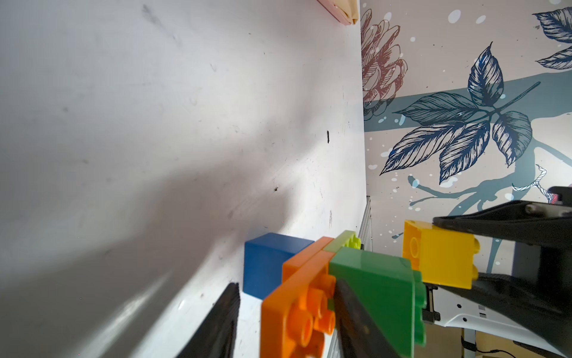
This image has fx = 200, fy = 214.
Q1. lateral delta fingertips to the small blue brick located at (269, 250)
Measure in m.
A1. left: 0.010

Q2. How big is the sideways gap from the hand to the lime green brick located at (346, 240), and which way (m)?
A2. right: 0.045

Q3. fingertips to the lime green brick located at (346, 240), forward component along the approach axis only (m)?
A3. 0.048

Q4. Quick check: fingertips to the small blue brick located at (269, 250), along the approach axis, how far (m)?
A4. 0.032

